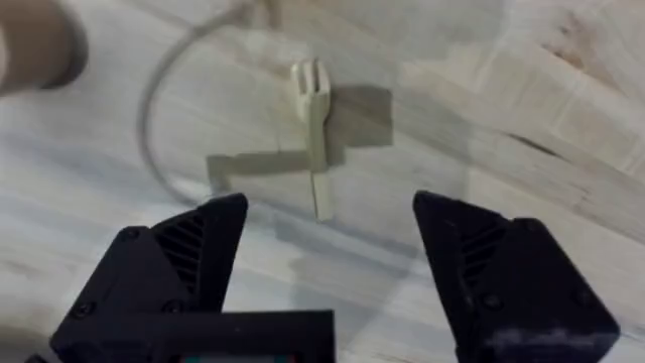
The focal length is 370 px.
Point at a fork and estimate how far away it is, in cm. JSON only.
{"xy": [309, 76], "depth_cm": 23.3}
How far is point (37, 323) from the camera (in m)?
0.28
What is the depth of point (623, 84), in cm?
26.3
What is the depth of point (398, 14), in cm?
22.7
